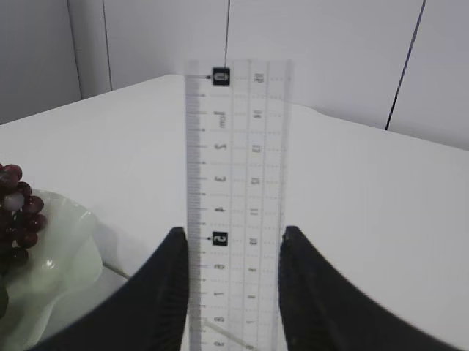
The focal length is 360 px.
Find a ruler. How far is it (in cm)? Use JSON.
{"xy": [237, 120], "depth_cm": 10.3}
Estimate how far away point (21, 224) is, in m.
0.349
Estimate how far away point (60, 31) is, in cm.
106.1
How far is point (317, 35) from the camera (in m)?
0.756
